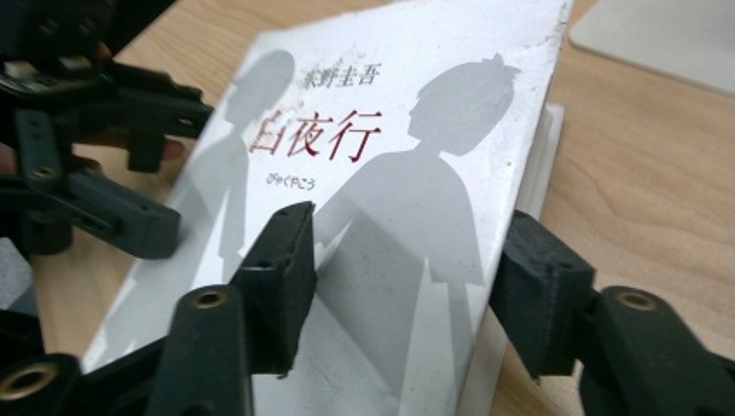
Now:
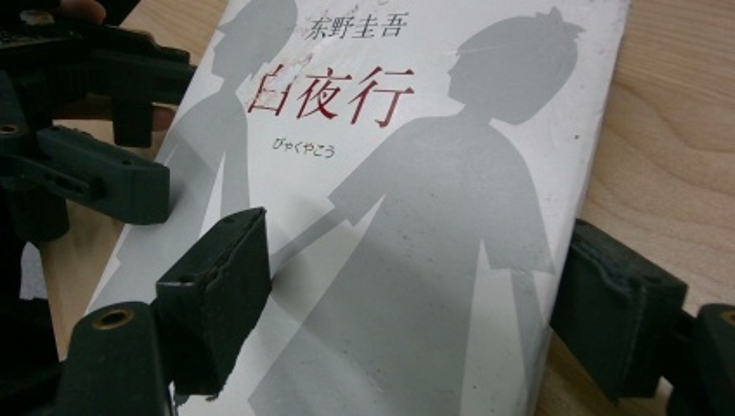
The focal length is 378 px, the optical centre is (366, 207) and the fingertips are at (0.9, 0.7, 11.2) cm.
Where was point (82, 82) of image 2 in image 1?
[108, 119]
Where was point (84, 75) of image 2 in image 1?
[111, 114]
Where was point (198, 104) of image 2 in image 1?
[209, 147]
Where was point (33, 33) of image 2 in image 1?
[72, 77]
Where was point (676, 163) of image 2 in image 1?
[607, 228]
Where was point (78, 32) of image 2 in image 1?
[109, 74]
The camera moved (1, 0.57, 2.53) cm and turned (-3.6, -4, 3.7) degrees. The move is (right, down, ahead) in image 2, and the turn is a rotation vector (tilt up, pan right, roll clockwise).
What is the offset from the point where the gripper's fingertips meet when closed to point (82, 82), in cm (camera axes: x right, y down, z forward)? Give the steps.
In image 1: (108, 119)
Lens distortion: small
Corrected for the turn = (108, 119) rotated by (3.6, 4, -3.7) degrees = (136, 114)
Disparity in x = 136 − 82 = 54 px
Pixels from centre = 136 − 366 = -230 px
Depth = (focal length × move right − pixels from centre × move ahead) / disparity = (378 × 1 − (-230) × 2.53) / 54 = (378 − (-581.9)) / 54 = 959.9 / 54 = 17.8 cm
Right of the camera ≈ -13.5 cm
Down from the camera ≈ -6.0 cm
From the fingertips = (right, down, depth) − fingertips = (-13.5, -6.0, 17.8) − (0.9, 0.7, 11.2) = (-14.4, -6.7, 6.6) cm
Between the fingers? no
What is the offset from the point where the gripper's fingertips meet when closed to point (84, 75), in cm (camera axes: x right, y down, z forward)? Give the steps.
In image 1: (111, 114)
Lens distortion: small
Corrected for the turn = (111, 114) rotated by (3.6, 4, -3.7) degrees = (138, 109)
Disparity in x = 138 − 84 = 54 px
Pixels from centre = 138 − 366 = -228 px
Depth = (focal length × move right − pixels from centre × move ahead) / disparity = (378 × 1 − (-228) × 2.53) / 54 = (378 − (-576.84)) / 54 = 954.84 / 54 = 17.7 cm
Right of the camera ≈ -13.4 cm
Down from the camera ≈ -6.3 cm
From the fingertips = (right, down, depth) − fingertips = (-13.4, -6.3, 17.7) − (0.9, 0.7, 11.2) = (-14.3, -7.0, 6.5) cm
Between the fingers? no
